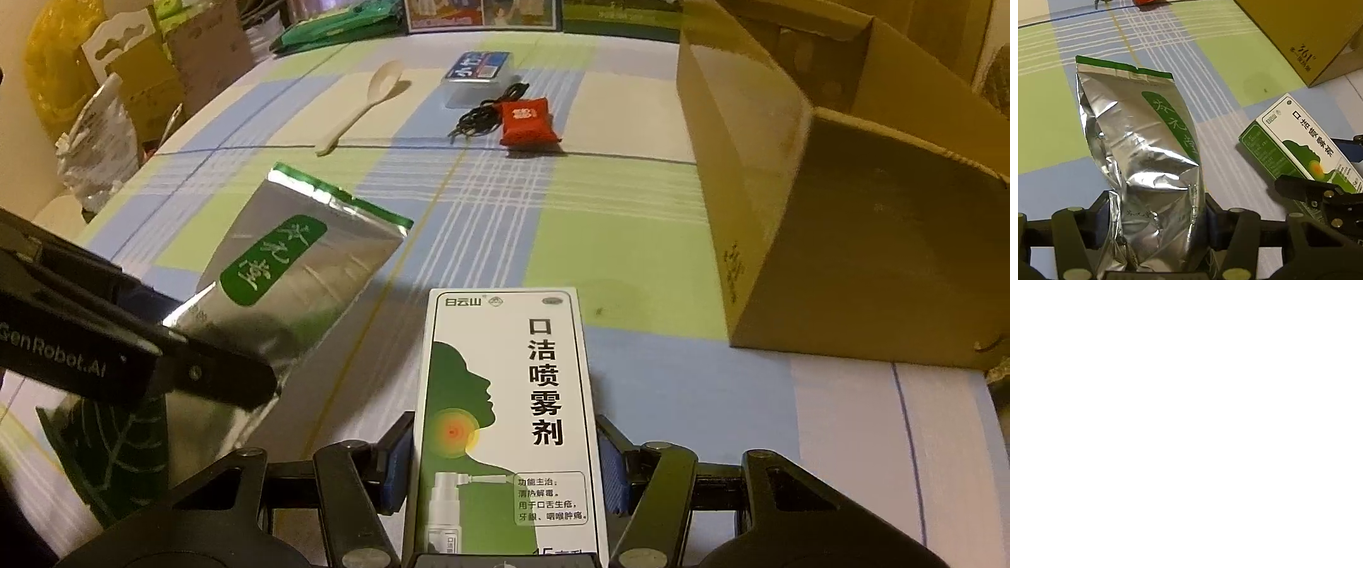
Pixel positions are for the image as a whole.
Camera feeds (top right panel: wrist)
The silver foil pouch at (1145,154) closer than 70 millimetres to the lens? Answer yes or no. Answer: No
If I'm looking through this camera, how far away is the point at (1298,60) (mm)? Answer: 308 millimetres
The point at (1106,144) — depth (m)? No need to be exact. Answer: 0.13 metres
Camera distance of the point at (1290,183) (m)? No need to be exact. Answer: 0.19 metres
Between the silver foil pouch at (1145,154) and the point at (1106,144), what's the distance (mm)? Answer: 21 millimetres
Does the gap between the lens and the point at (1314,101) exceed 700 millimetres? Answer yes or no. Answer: No
